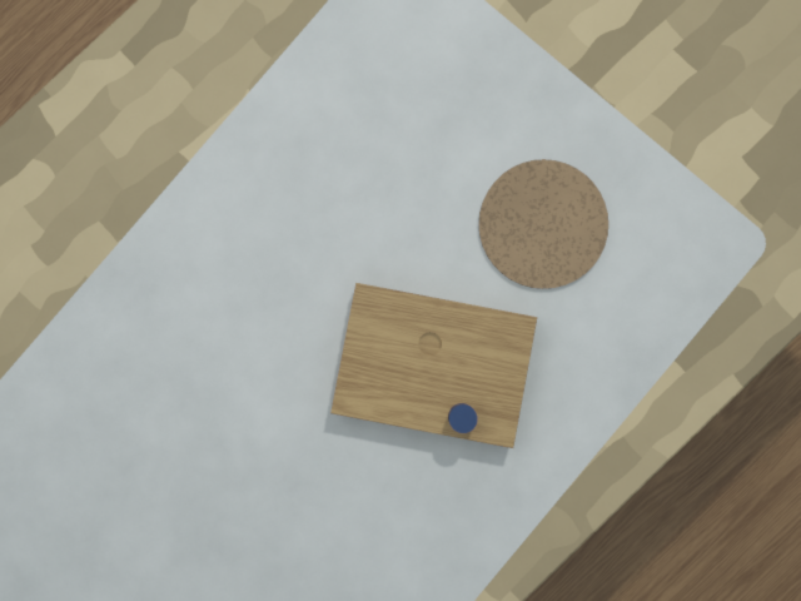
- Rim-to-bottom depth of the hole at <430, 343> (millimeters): 3 millimetres
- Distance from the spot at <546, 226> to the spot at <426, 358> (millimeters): 142 millimetres
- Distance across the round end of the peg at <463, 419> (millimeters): 21 millimetres
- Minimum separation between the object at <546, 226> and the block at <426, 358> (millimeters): 23 millimetres
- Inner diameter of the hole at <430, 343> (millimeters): 18 millimetres
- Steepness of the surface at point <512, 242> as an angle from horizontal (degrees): 0 degrees
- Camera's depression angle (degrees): 87 degrees
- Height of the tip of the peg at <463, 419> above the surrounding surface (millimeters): 16 millimetres
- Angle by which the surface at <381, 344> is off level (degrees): 0 degrees
